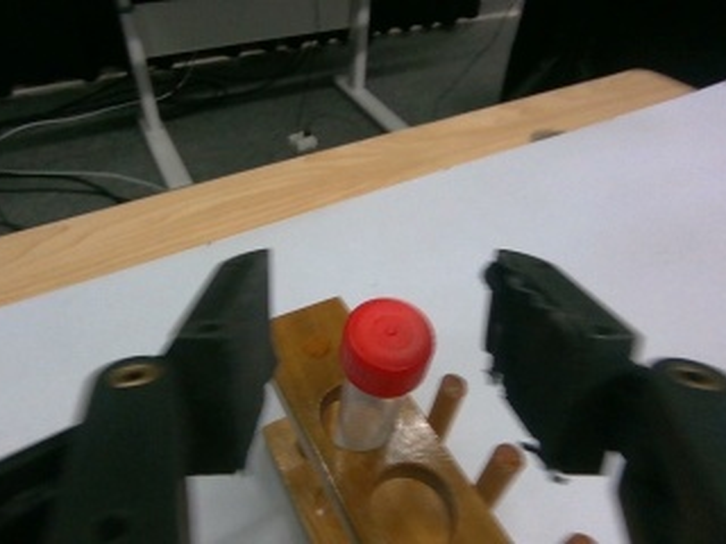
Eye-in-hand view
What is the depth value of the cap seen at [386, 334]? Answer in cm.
11.0 centimetres
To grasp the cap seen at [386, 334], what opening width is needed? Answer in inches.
0.8 inches
